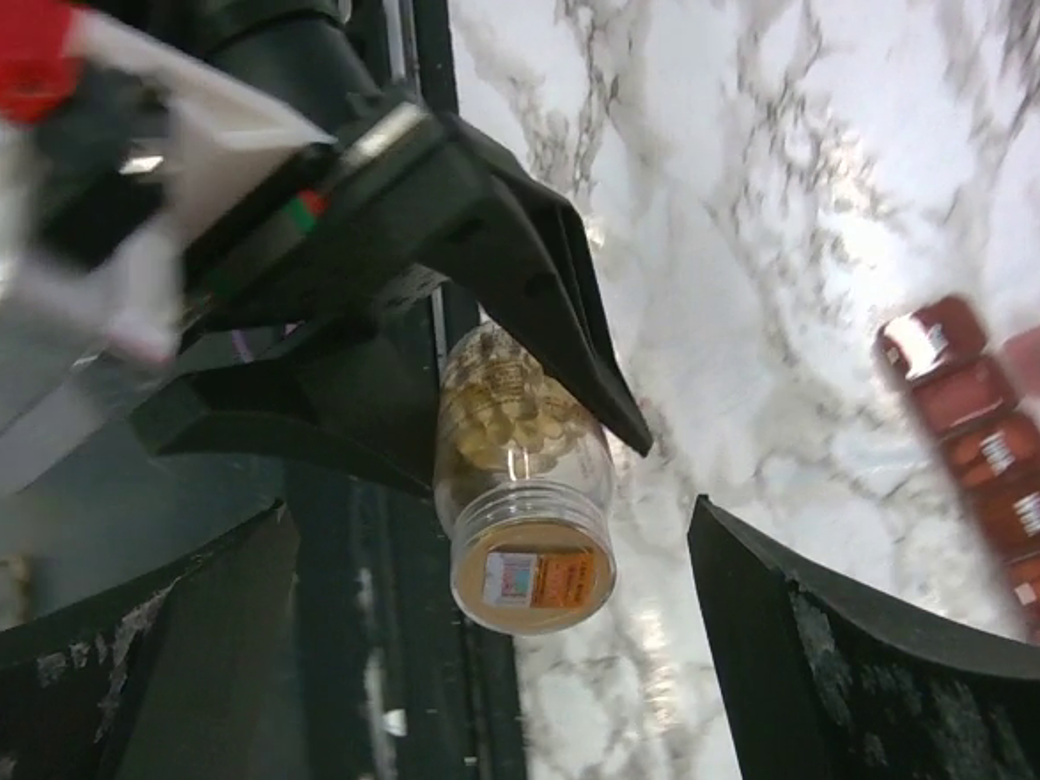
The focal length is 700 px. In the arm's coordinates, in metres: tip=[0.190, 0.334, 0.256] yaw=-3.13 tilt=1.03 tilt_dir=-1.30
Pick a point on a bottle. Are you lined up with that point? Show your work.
Bottle: pixel (520, 465)
Going straight down, the gripper lands at: (506, 520)
Gap right in the image: about -0.003 m
Gap up in the image: about 0.013 m
Image right, in the arm's axes = (cos(yaw), sin(yaw)) = (cos(-3.13), sin(-3.13)) = (-1.000, -0.012)
Image up, in the arm's axes = (-sin(yaw), cos(yaw)) = (0.012, -1.000)
Move = gap right * image right + gap up * image up = -0.003 * (-1.000, -0.012) + 0.013 * (0.012, -1.000) = (0.003, -0.013) m
New position = tip + move = (0.190, 0.334) + (0.003, -0.013) = (0.193, 0.321) m
Distance to move = sqrt(0.003^2 + (-0.013)^2) = 0.013 m
Lined up (within 0.02 m)? 0.013 < 0.02, so yes
